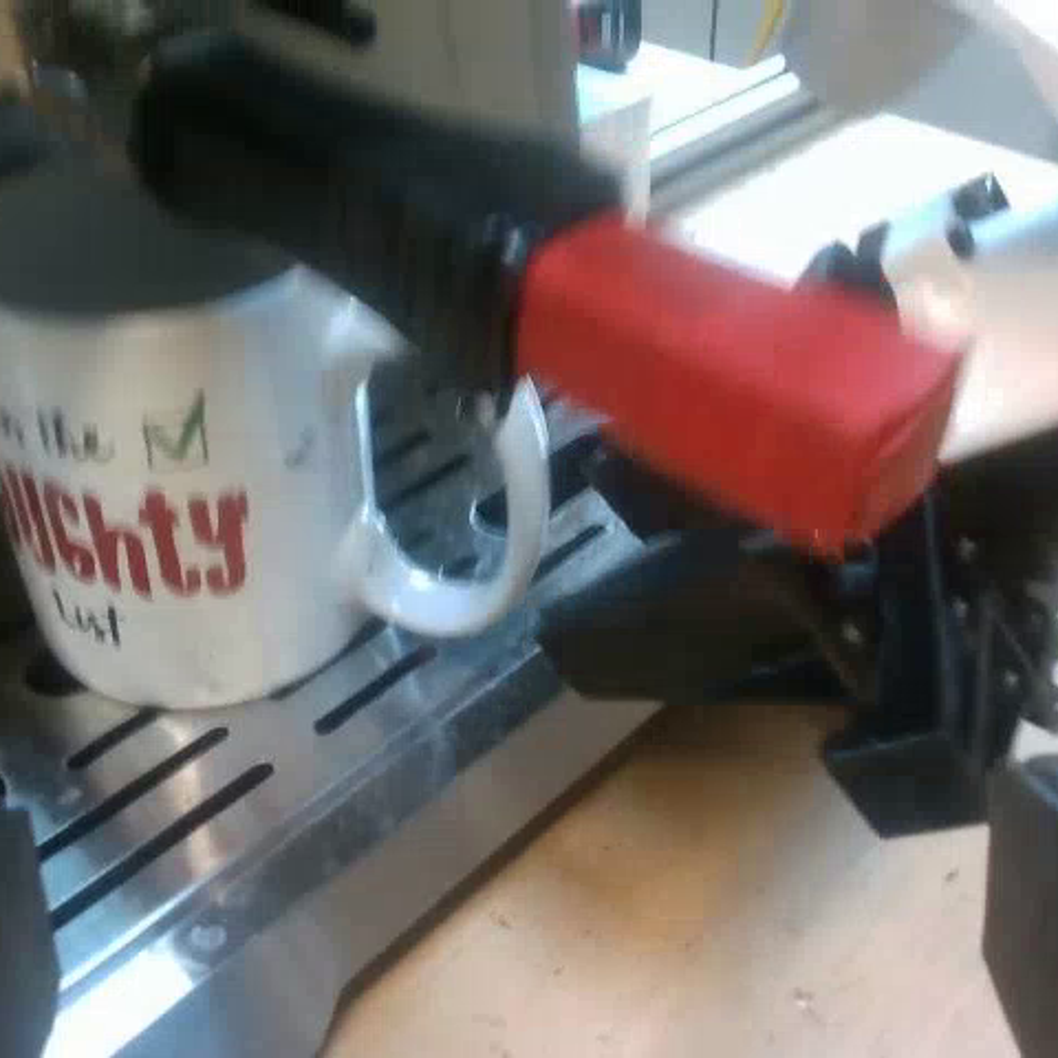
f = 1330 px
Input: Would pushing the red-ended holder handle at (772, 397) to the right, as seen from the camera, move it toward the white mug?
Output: No
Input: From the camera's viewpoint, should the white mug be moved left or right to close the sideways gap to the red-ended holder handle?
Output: Right
